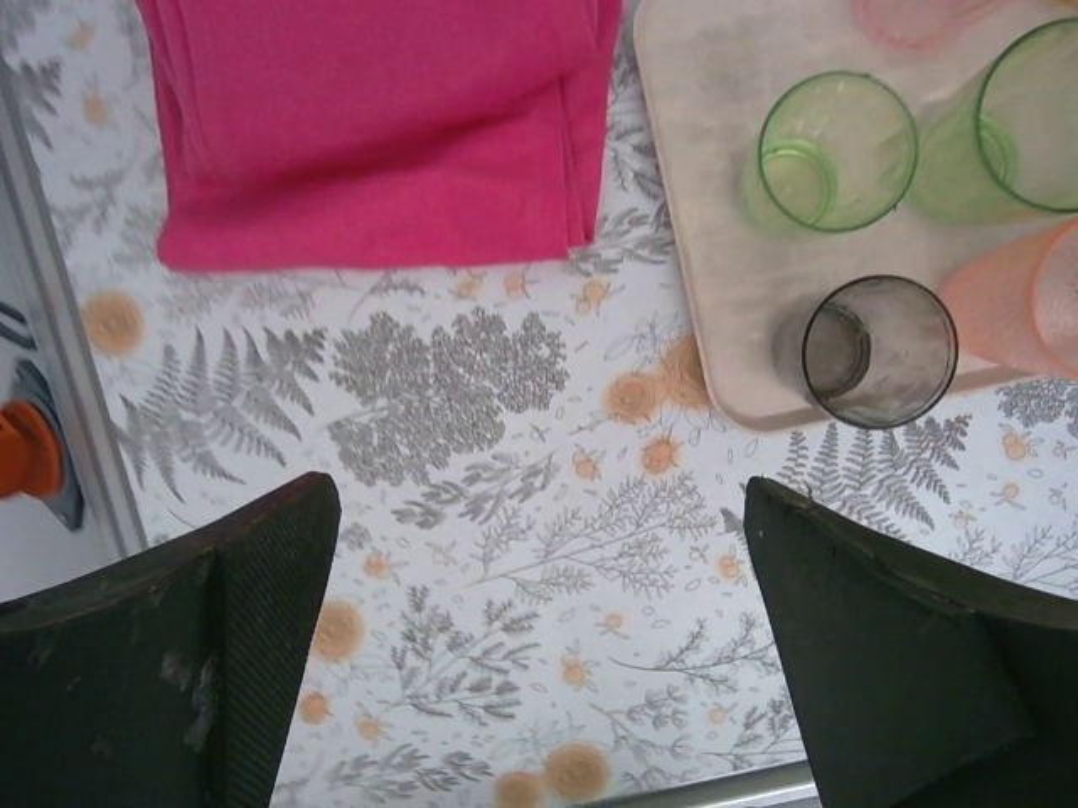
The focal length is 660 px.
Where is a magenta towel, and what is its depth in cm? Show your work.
Pixel: (342, 133)
Opposite edges: (162, 135), (603, 135)
Size in the image = 603 - 162 = 441 px
Physical size ≈ 25.4 cm
Distance = focal length * physical size / size in the image = 660 * 25.4 / 441 = 38.0 cm
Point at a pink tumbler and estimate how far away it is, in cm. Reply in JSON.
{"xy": [1013, 298], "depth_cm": 29.7}
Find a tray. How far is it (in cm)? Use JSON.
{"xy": [716, 59], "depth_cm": 37.8}
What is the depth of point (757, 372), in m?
0.392
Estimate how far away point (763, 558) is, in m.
0.133
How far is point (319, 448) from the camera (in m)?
0.413
